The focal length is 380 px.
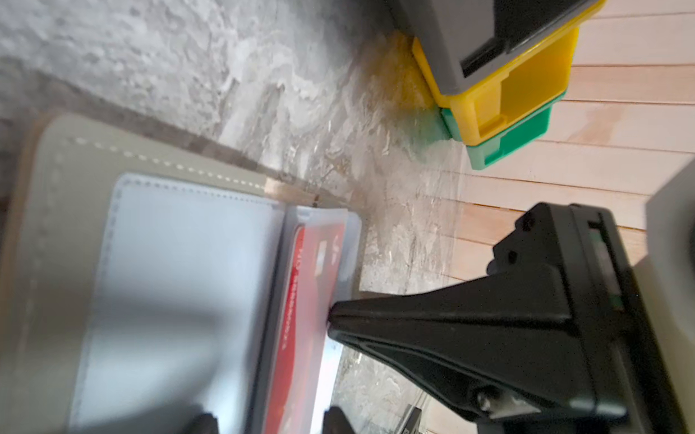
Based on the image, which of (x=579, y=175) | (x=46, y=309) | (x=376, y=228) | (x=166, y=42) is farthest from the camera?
(x=579, y=175)

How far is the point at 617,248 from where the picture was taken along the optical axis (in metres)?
0.165

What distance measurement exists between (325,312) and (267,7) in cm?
10.2

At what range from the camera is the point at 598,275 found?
155mm

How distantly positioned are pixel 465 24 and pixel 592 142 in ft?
2.223

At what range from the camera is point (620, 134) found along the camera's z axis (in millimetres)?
716

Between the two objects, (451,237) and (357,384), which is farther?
(451,237)

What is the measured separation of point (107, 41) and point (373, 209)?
17.0 cm

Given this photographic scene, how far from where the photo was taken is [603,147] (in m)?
0.723

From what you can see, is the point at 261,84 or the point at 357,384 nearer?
the point at 261,84

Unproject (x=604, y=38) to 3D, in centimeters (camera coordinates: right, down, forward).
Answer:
(40.9, -27.5, 72.4)

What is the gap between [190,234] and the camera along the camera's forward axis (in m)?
0.075

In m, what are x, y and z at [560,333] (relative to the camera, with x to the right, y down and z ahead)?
(0.066, 0.035, 0.139)

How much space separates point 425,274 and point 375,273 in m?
0.196

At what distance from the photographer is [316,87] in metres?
0.129

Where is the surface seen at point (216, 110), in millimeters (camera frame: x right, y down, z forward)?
(-32, -24, 85)

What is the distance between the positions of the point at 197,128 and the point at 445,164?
35.6 centimetres

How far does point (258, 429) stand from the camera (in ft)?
0.356

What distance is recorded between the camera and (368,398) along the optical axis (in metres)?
0.291

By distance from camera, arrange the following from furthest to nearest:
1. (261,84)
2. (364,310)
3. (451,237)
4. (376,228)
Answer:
(451,237), (376,228), (364,310), (261,84)

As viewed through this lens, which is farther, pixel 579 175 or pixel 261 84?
pixel 579 175

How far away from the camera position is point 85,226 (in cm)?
5.2
